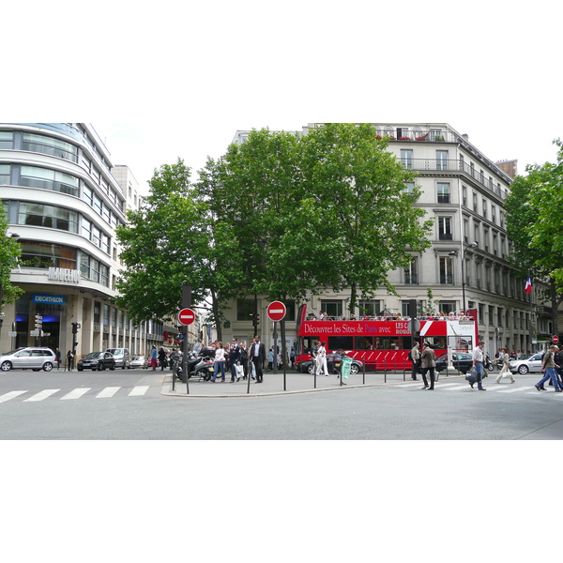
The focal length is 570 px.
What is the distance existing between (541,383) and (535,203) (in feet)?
21.6

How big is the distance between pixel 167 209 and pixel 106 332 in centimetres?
2435

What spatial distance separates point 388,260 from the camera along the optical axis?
4219 centimetres

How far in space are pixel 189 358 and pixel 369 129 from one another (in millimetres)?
22884

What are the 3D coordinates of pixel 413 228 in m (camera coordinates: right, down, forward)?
(9.36, -3.76, 40.38)

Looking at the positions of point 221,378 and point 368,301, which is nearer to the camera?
point 221,378

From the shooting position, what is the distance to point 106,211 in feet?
191

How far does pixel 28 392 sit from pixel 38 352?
739 inches

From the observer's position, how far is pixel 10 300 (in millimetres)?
39531

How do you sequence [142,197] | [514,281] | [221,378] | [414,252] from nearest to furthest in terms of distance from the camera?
[221,378]
[142,197]
[414,252]
[514,281]

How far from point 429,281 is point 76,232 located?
30.2 meters

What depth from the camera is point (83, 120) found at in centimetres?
522

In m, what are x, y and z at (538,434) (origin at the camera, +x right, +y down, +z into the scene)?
(4.53, 2.71, 10.03)

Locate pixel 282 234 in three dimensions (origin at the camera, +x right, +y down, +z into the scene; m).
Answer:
(0.10, -3.24, 38.91)

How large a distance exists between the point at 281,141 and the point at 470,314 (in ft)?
55.4

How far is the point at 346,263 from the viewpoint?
37.6 meters

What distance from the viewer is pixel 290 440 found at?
354 inches

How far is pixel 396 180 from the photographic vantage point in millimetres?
40188

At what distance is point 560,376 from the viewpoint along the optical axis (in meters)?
22.9

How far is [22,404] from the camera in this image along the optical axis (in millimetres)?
15656

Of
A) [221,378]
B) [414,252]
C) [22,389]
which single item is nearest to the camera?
[22,389]

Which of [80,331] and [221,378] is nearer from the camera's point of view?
[221,378]
